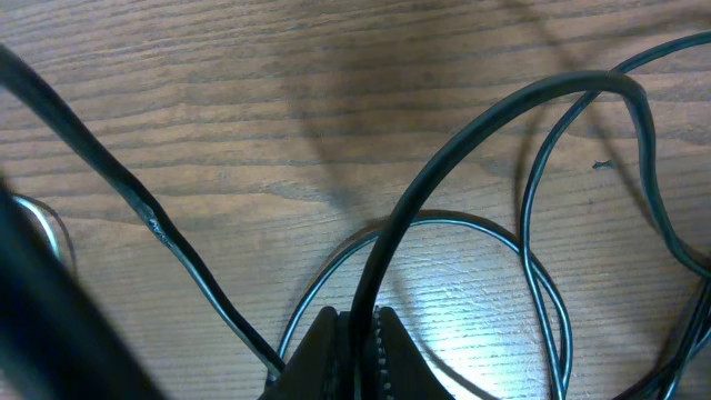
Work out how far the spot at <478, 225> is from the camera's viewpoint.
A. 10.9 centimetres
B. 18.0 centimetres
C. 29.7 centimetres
B
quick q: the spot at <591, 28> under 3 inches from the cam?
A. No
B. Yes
A
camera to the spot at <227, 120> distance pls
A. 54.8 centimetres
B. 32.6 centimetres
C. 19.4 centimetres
C
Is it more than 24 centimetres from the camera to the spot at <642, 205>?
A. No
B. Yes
A
